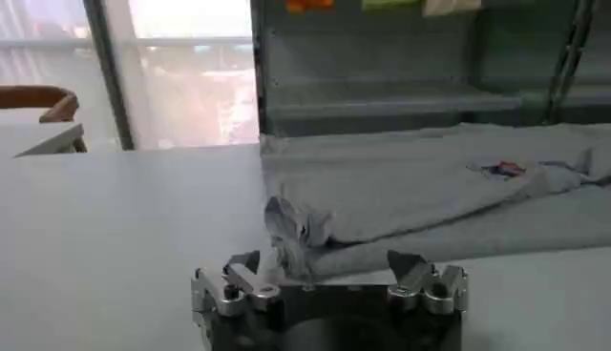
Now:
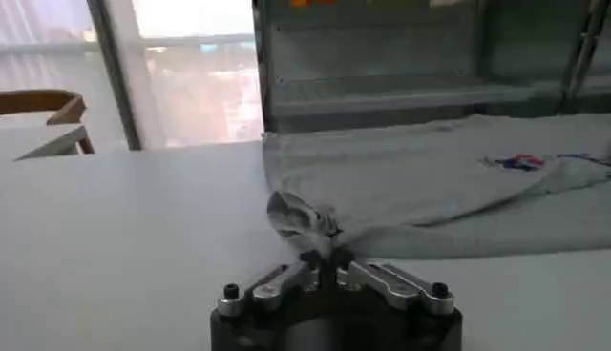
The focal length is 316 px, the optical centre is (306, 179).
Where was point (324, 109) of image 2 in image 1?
[317, 112]
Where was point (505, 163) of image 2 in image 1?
[490, 170]
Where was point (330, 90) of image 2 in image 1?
[324, 94]
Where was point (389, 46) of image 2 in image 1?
[382, 52]
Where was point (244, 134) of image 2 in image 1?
[238, 135]
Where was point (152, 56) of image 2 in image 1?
[146, 56]
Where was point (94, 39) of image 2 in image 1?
[86, 37]
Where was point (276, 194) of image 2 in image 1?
[273, 199]
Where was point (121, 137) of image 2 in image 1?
[114, 136]
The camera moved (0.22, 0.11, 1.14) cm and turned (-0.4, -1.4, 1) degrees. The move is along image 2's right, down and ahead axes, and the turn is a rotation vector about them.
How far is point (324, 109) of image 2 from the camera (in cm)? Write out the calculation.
Match in image 1: (317, 112)
Lens distortion: small
With the camera's turn undone = (317, 112) rotated by (0.4, 1.4, -1) degrees = (324, 109)
Shift in x = 324 − 324 = 0 px, too small to triangulate
Depth by eye ≈ 100.2 cm
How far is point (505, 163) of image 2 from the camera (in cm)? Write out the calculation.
Match in image 1: (490, 170)
Lens distortion: small
With the camera's turn undone = (490, 170) rotated by (0.4, 1.4, -1) degrees = (500, 164)
Shift in x = 500 − 505 = -5 px, too small to triangulate
Depth by eye ≈ 35.4 cm
